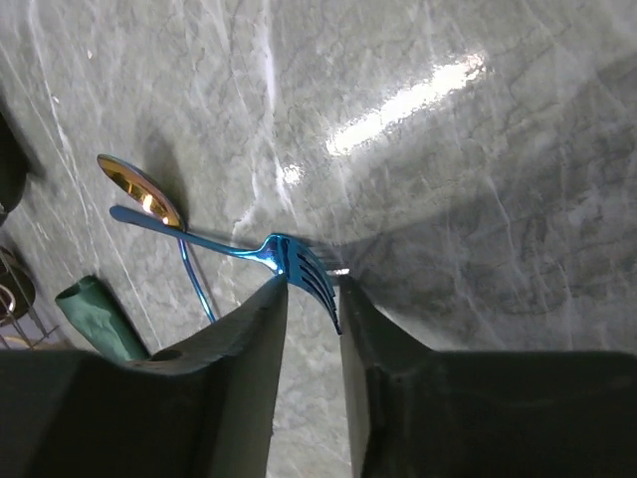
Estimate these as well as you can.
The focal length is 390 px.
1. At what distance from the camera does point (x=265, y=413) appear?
Around 4.0 in.
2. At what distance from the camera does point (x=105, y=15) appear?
Around 6.9 in.
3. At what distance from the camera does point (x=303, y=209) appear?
Around 5.8 in.
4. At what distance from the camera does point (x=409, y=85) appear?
Around 4.0 in.
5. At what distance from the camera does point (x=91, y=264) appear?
Around 14.8 in.
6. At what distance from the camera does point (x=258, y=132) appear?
Around 5.7 in.
